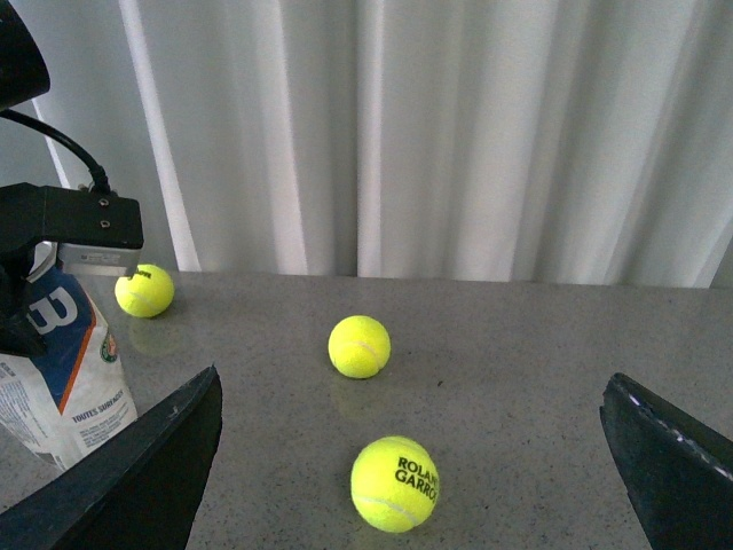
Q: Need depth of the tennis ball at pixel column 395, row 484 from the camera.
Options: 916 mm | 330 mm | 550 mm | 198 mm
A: 330 mm
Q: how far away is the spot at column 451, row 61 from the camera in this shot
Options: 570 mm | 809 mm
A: 570 mm
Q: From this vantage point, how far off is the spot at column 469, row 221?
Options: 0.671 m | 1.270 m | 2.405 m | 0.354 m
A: 0.671 m
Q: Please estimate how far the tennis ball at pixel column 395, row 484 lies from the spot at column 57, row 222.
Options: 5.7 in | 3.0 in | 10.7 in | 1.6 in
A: 10.7 in
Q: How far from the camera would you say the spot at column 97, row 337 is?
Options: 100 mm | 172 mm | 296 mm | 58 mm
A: 296 mm
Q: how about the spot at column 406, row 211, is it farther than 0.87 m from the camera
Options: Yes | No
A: No
